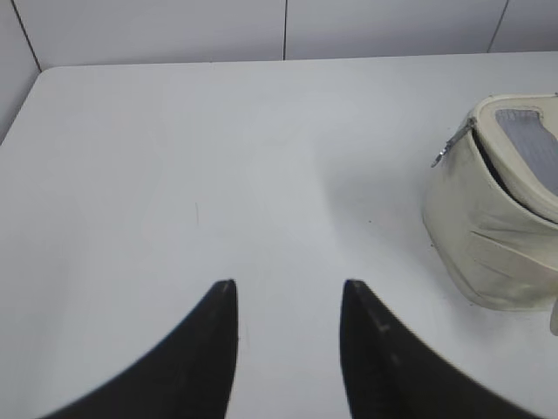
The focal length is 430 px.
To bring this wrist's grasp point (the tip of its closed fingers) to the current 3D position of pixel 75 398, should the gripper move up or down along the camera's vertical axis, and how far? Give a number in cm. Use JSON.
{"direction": "down", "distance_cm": 12.0}

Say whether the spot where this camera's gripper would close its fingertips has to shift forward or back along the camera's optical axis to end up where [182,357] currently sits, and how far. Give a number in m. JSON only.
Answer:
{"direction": "back", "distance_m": 0.041}

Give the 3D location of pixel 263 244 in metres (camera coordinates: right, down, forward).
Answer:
(-0.017, 0.051, 0.435)

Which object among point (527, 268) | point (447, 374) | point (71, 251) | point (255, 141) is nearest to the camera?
point (447, 374)

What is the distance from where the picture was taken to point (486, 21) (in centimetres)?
75.2

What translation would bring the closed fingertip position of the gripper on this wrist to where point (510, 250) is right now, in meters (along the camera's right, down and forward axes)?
(0.181, 0.009, 0.225)

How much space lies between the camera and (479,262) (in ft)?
1.23

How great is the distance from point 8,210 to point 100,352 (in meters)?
0.20

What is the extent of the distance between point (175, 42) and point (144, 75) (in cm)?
7.5

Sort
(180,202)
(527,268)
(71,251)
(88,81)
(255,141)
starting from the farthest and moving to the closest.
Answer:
(88,81) → (255,141) → (180,202) → (71,251) → (527,268)

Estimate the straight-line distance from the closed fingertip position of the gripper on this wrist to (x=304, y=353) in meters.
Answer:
0.26

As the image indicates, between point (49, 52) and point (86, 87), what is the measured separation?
0.09 m

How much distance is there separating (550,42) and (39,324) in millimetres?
936

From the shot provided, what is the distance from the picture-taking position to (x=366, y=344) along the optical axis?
0.09 meters

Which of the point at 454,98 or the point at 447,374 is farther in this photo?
the point at 454,98

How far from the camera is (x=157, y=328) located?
1.214 ft

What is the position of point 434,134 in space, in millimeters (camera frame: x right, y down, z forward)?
(205, -79, 571)

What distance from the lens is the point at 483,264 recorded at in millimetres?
371

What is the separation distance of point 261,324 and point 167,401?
1.058ft

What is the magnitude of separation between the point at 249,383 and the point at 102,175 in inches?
11.37

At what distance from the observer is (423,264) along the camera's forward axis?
0.43 meters

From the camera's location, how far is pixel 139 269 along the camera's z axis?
0.41 meters

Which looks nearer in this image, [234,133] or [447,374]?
[447,374]

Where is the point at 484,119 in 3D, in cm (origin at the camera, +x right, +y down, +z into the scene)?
(17.4, -6.4, 36.8)

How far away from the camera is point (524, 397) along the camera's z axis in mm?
347

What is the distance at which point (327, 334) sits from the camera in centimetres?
37.3

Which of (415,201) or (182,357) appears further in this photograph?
(415,201)
